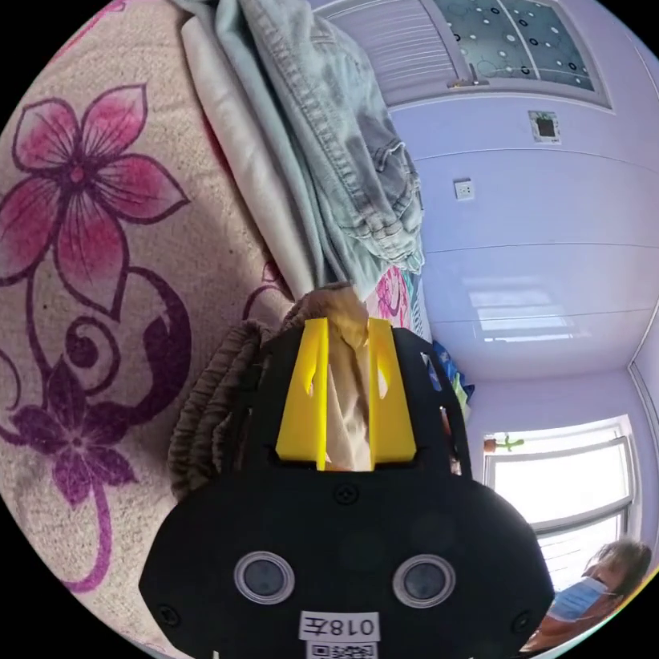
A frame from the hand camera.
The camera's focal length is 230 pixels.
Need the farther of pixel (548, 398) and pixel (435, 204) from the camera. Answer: pixel (548, 398)
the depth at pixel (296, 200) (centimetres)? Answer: 17.1
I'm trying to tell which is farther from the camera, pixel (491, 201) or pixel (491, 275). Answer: pixel (491, 275)
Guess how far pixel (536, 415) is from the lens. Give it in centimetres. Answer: 137.8
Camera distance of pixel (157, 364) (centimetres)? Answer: 11.9
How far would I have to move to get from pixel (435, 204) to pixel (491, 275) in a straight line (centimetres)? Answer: 61.4
